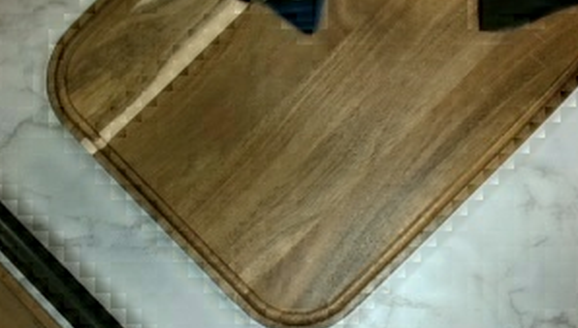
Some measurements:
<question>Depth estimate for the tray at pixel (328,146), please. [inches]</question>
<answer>17.9</answer>
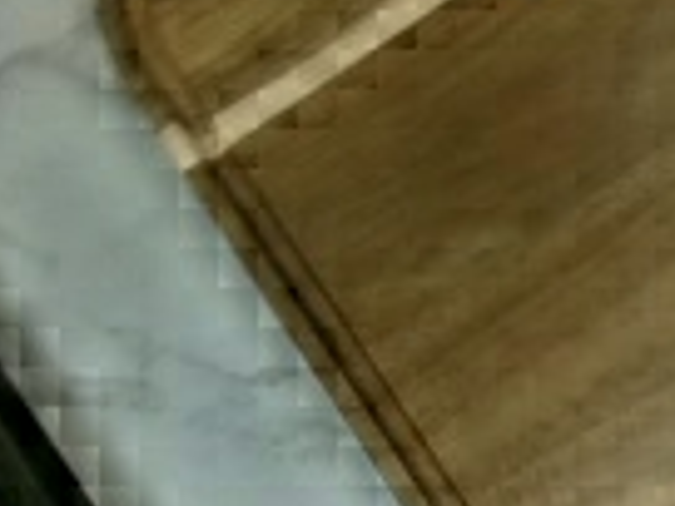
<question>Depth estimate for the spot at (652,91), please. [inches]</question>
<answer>17.1</answer>
